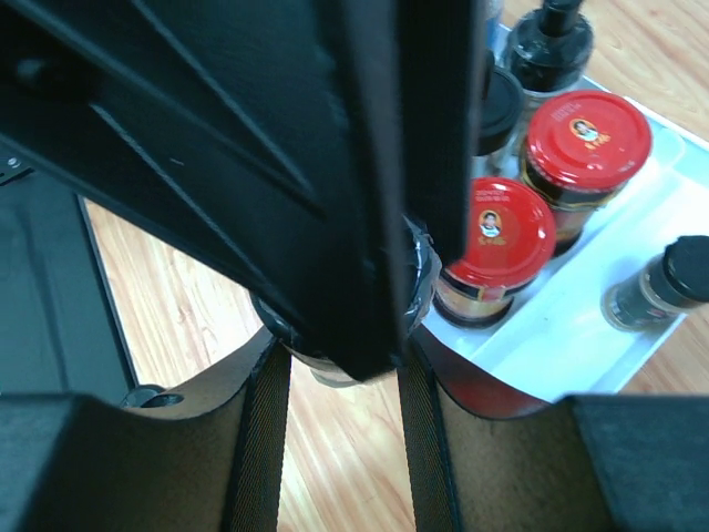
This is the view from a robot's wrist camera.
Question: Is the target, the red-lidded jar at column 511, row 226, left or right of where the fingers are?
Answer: Right.

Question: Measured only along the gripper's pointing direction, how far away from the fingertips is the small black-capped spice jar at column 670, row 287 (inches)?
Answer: That'd be 2.7 in.

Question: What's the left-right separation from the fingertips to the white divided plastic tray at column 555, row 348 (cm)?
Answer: Probably 16.3 cm right.

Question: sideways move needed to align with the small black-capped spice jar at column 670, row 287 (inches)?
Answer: 7.4 in right, roughly.

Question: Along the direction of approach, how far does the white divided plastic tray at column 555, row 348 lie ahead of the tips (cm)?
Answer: 8.7 cm from the fingertips.

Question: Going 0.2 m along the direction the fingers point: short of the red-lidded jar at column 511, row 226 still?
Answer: no

